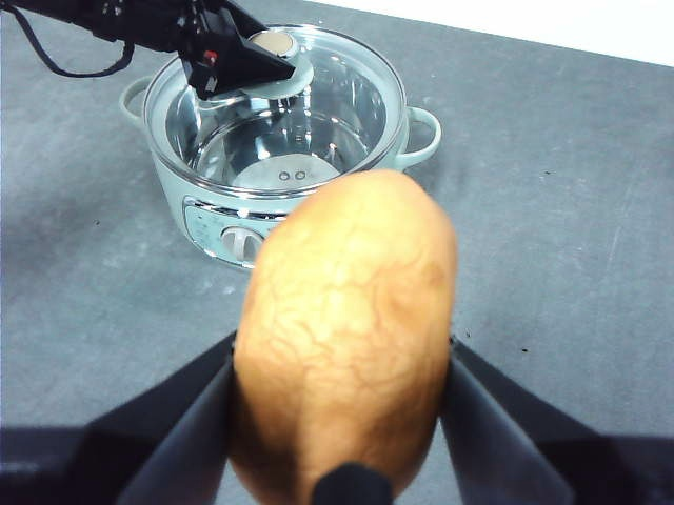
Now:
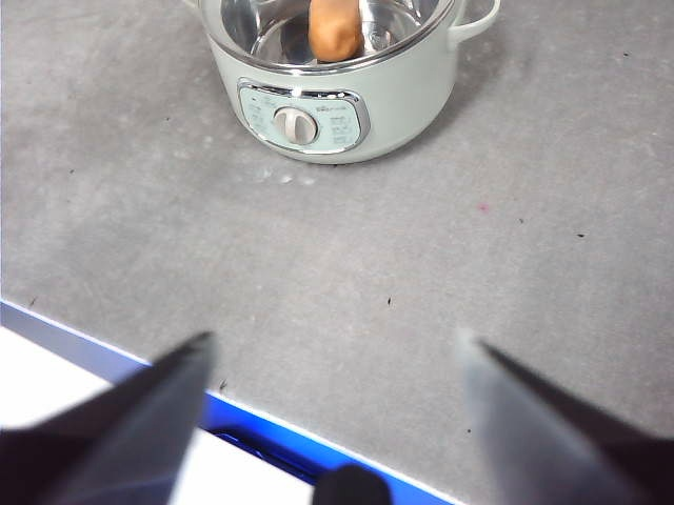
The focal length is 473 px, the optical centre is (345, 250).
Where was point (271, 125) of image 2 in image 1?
[217, 242]
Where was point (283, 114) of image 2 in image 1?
[232, 233]
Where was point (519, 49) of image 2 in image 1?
[453, 165]
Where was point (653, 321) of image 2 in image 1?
hidden
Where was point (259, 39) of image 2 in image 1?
[201, 150]
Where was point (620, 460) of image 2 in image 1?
on the gripper
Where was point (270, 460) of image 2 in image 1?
out of view
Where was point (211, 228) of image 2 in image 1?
[143, 348]
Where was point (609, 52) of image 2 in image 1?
[532, 170]
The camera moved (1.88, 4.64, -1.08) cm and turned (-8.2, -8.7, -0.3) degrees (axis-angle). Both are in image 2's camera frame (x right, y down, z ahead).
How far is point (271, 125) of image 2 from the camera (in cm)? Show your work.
In image 1: (217, 242)
Lens distortion: small
Corrected for the turn = (217, 242) rotated by (8.2, 8.7, 0.3) degrees = (291, 174)
Parallax in y = 174 - 125 = 49 px
Pixels from centre = 174 - 250 = -76 px
Depth = (focal length * move down - pixels from centre * move ahead) / parallax = (473 * 4.64 - (-76) * (-1.08)) / 49 = (2194.72 - 82.08) / 49 = 2112.64 / 49 = 43.1 cm
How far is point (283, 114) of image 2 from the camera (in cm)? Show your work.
In image 1: (232, 233)
Lens distortion: small
Corrected for the turn = (232, 233) rotated by (8.2, 8.7, 0.3) degrees = (305, 165)
Parallax in y = 165 - 114 = 51 px
Pixels from centre = 165 - 250 = -85 px
Depth = (focal length * move down - pixels from centre * move ahead) / parallax = (473 * 4.64 - (-85) * (-1.08)) / 51 = (2194.72 - 91.8) / 51 = 2102.92 / 51 = 41.2 cm
